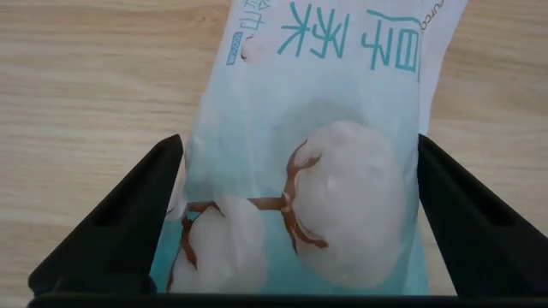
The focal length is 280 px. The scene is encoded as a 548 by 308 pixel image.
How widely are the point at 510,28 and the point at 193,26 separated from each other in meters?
0.21

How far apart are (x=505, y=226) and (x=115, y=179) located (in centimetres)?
18.3

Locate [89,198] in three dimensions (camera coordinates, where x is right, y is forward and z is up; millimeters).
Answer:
(-110, 167, -25)

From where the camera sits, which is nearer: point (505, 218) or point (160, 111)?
point (505, 218)

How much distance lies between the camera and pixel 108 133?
0.18 m

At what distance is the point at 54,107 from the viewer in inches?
7.15

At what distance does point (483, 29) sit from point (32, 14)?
0.31 meters

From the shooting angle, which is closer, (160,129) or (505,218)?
(505,218)

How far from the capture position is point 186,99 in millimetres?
179

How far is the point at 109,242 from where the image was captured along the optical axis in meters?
0.07

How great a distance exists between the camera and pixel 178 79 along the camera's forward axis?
0.18 m

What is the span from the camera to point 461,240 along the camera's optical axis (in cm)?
8.2

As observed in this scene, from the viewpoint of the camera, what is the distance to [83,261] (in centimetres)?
6.5

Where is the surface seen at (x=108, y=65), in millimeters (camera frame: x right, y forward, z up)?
(-110, 187, 60)

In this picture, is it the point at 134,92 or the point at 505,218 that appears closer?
the point at 505,218

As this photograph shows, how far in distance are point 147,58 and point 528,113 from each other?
241 millimetres

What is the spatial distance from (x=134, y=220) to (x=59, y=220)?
126 millimetres

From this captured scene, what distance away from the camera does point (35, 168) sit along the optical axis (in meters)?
0.17

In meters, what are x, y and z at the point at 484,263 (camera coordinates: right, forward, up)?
(0.055, 0.073, -0.028)

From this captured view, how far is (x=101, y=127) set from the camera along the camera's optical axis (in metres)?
0.18
